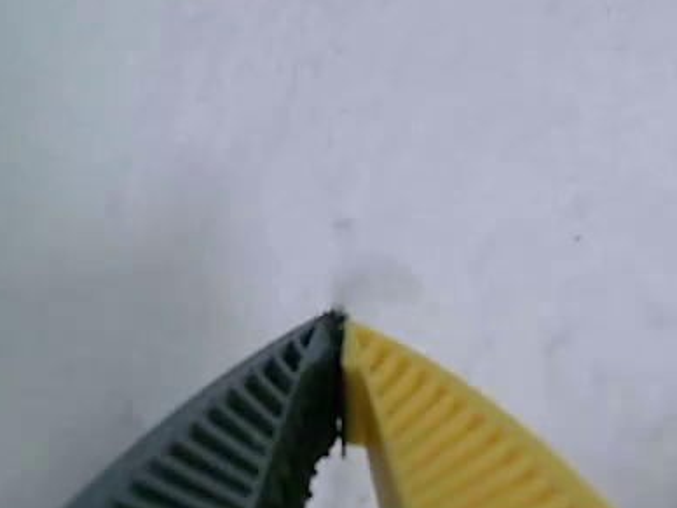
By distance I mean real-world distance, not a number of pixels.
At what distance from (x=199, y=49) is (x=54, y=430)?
3.85 inches

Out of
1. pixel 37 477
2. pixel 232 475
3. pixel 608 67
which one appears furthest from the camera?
pixel 608 67

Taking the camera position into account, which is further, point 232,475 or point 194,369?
point 194,369

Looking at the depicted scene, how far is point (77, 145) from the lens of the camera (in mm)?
196

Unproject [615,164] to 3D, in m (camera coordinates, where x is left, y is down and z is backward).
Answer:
(-0.070, -0.022, -0.194)

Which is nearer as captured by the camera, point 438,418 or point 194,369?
point 438,418

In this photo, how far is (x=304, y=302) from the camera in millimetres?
184

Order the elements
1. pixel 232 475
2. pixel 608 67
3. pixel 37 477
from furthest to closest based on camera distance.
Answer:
pixel 608 67, pixel 37 477, pixel 232 475

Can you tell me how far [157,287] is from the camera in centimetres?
18.5

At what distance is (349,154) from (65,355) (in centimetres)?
8.0

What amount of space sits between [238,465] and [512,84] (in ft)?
0.44

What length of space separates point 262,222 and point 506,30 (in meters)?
0.08

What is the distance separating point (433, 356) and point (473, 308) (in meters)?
0.01

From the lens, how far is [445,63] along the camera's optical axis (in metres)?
0.20

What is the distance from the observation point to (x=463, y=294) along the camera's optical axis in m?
0.18

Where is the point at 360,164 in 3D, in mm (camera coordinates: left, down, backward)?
(-5, -22, -194)

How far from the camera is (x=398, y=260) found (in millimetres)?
187

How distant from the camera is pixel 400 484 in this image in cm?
10.1

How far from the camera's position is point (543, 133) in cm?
19.7

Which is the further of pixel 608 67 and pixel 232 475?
pixel 608 67

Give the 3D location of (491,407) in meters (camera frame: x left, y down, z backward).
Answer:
(-0.021, 0.021, -0.112)

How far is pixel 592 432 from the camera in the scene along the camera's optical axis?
175mm
